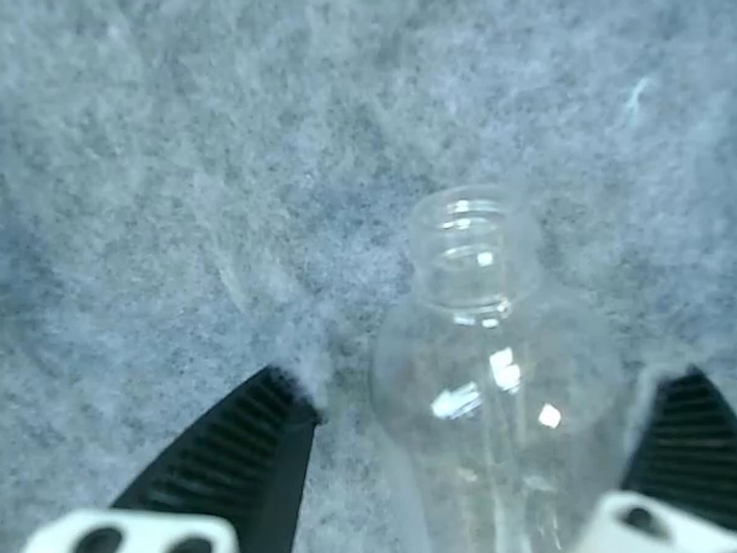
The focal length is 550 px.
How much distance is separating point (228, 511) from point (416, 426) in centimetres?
4.5

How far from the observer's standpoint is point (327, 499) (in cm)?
13.6

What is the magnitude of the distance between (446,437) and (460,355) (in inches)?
0.76

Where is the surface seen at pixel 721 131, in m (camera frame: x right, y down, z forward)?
(0.060, -0.025, 0.095)

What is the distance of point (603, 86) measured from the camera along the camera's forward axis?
92 mm

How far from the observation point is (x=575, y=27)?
8.8 cm

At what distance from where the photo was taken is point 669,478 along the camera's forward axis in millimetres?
85

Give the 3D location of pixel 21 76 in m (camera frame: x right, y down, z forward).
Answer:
(-0.058, -0.034, 0.093)

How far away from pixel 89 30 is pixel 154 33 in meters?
0.01

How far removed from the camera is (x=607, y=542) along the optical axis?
7.1 cm

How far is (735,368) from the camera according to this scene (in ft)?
0.38

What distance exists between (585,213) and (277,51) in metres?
0.06

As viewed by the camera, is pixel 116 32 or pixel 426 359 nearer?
pixel 116 32

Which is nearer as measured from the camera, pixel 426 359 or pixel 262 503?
pixel 262 503

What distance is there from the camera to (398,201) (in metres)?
0.10

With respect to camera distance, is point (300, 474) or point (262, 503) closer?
point (262, 503)

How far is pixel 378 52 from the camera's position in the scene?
0.09m
